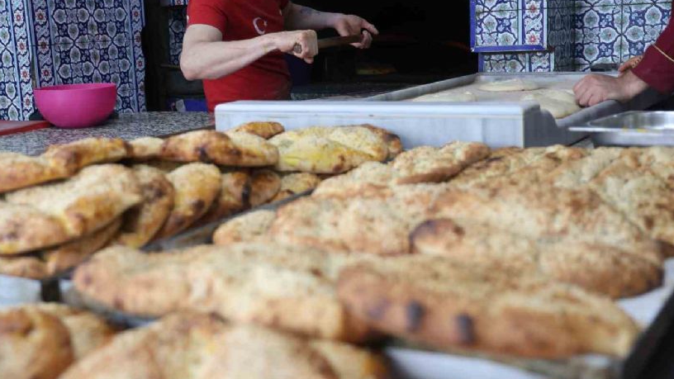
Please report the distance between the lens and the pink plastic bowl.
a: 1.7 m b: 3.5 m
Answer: b
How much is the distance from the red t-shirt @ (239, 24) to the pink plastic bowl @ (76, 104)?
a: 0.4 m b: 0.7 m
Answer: b
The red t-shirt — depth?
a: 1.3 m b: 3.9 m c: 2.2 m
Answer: b
